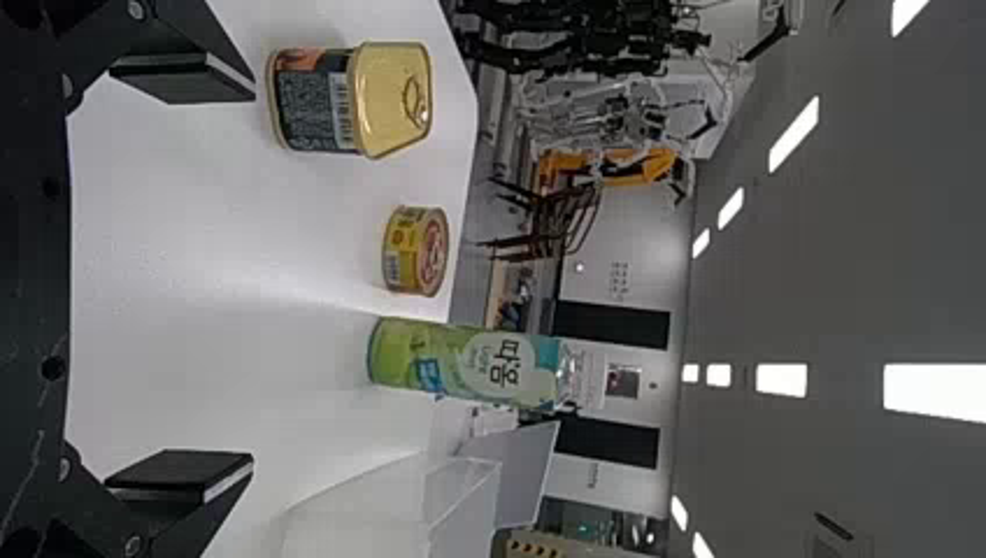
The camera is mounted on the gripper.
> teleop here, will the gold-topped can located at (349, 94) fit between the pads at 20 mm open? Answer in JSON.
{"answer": false}
